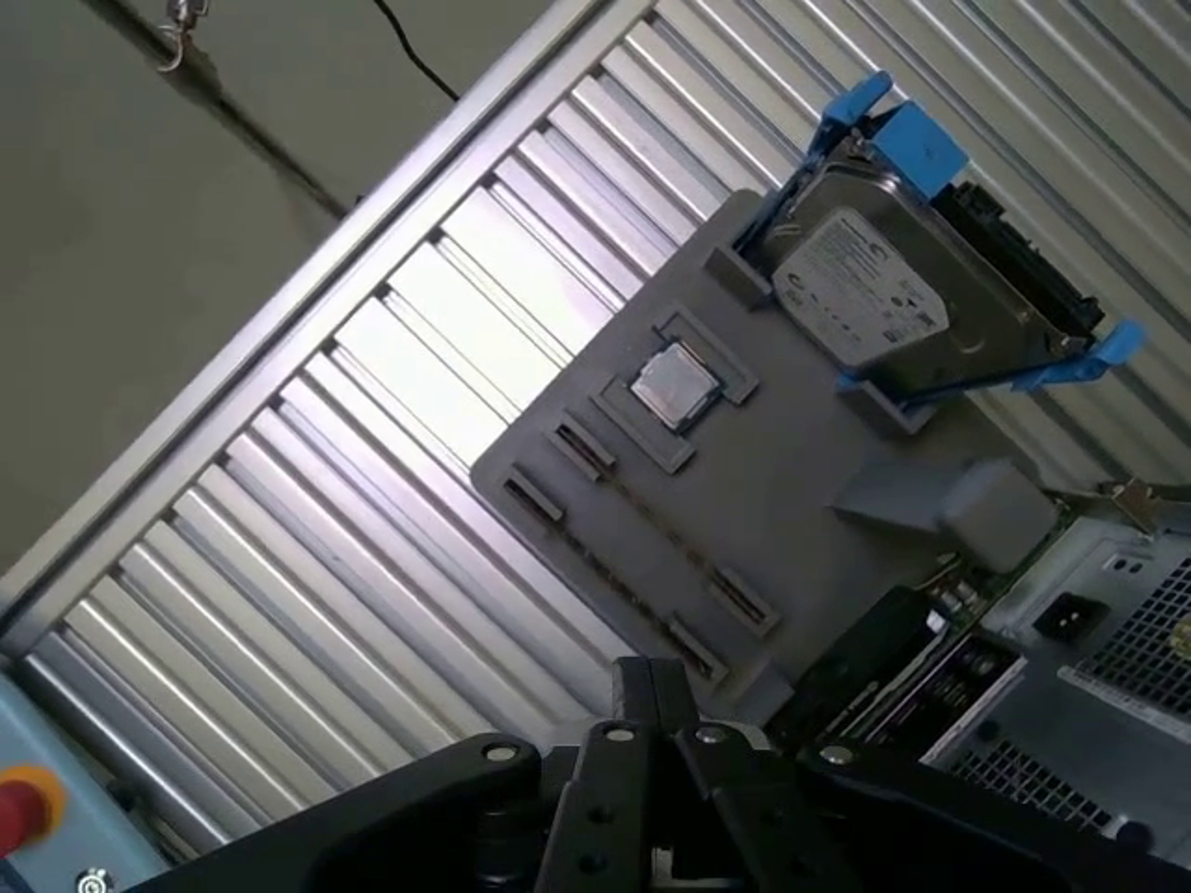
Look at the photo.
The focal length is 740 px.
Q: Where the white label at (849, 289) currently is, that's where the small square silver chip at (676, 386) should go; what's the move in the camera's left/right, up/down and forward/back directions? No need to be exact.
A: 63 millimetres right, then 33 millimetres up, then 64 millimetres back
Q: Is the small square silver chip too wide for the robot's fingers, which open to 20 millimetres? Yes or no?
A: yes
